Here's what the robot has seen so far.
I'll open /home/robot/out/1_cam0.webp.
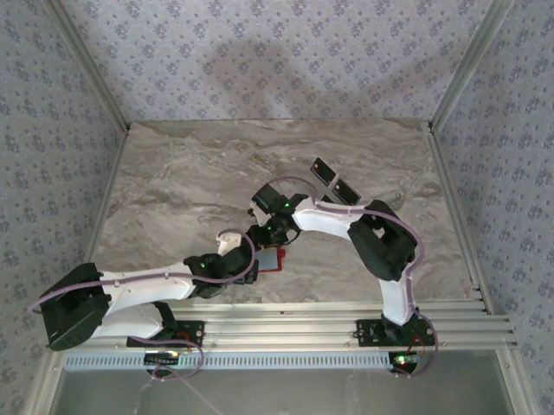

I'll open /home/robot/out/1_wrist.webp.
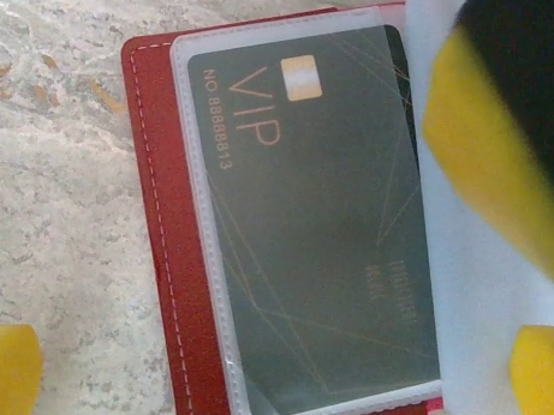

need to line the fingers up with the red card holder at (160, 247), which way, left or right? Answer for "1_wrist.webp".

left

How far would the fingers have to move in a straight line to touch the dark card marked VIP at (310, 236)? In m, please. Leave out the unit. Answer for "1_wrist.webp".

0.030

